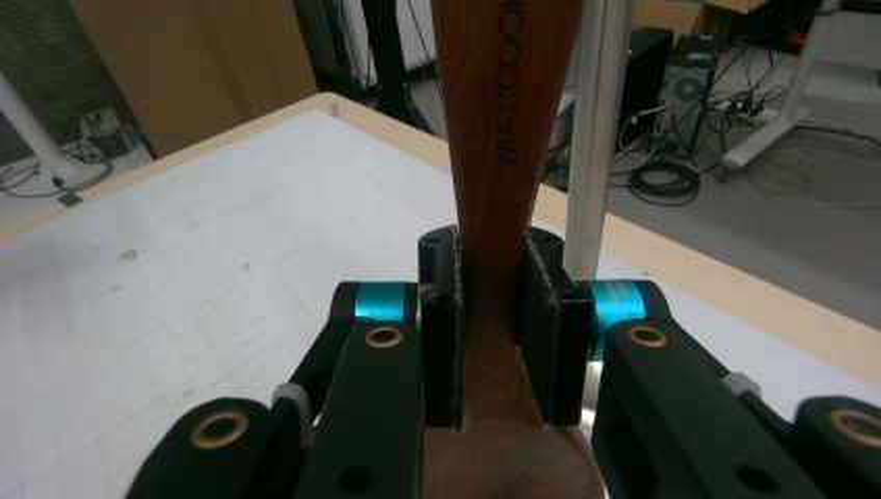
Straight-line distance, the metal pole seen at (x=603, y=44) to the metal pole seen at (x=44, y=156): 247.4 centimeters.
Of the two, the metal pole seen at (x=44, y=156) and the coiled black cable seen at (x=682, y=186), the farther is the metal pole.
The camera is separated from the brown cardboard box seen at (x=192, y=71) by 174.1 centimeters.
